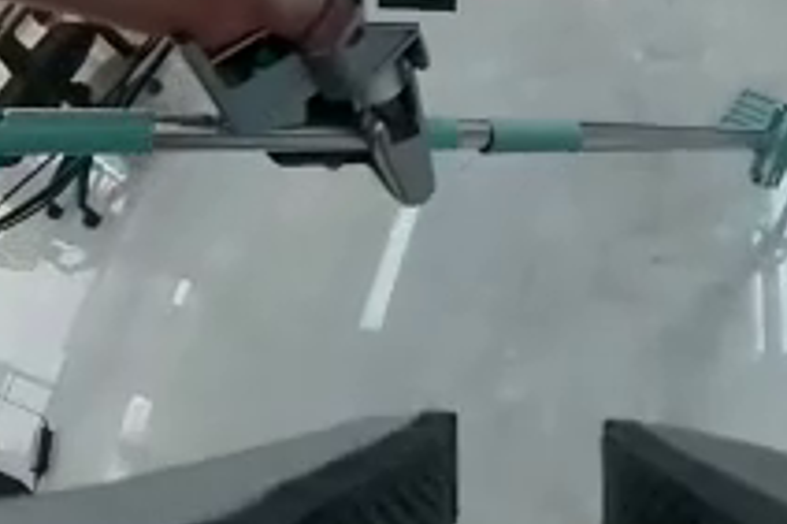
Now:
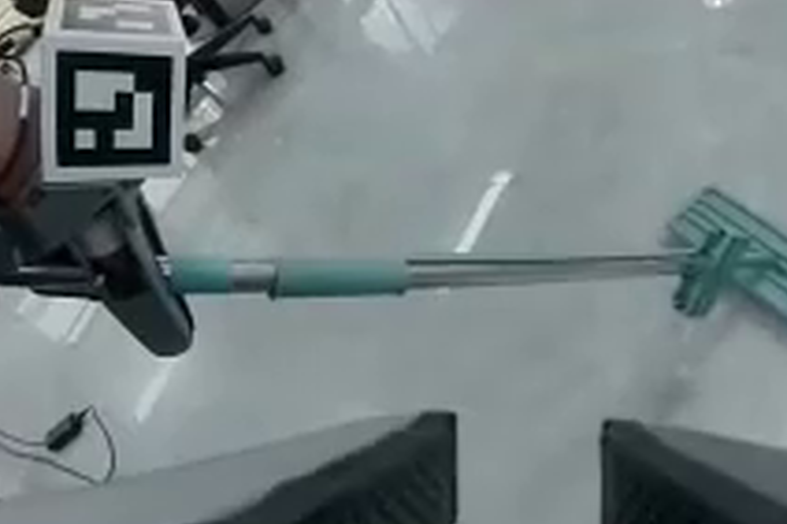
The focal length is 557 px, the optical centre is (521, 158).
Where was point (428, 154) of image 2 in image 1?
[288, 216]
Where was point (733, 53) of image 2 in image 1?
[549, 71]
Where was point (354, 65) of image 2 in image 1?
hidden
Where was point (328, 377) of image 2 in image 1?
[226, 443]
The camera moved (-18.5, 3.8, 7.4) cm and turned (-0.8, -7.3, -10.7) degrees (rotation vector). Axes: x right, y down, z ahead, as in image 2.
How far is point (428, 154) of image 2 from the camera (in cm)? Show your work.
Same point in image 1: (288, 216)
Lens distortion: too large to triangulate
Estimated depth: about 119.4 cm
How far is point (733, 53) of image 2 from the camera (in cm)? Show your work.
Same point in image 1: (549, 71)
Lens distortion: too large to triangulate
Estimated depth: about 107.2 cm
